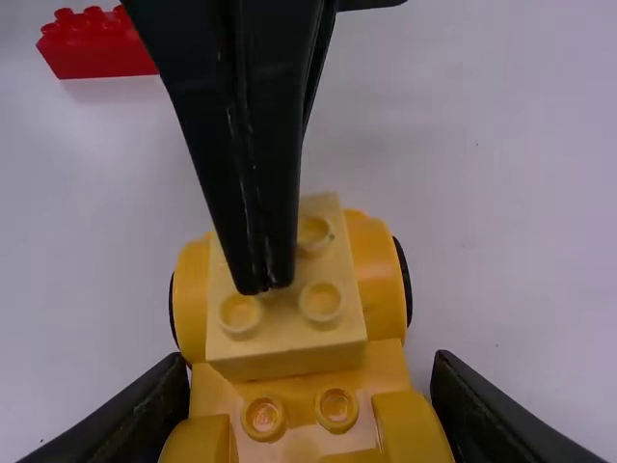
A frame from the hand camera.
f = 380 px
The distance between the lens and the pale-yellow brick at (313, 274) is 7.9 centimeters.
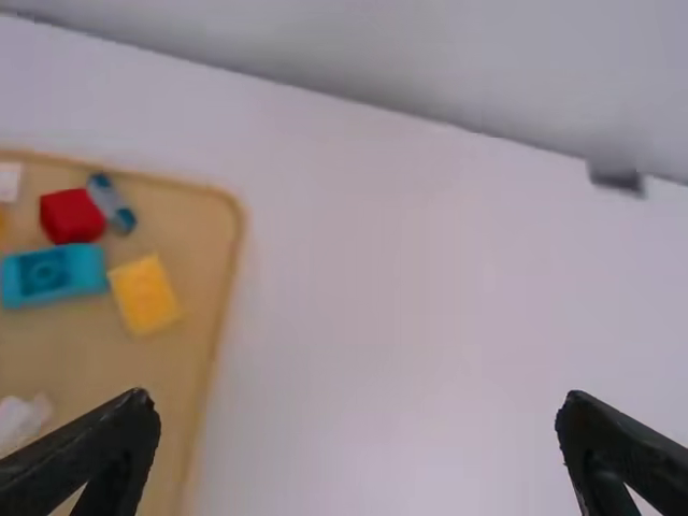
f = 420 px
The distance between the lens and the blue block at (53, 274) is 27.2 centimeters.
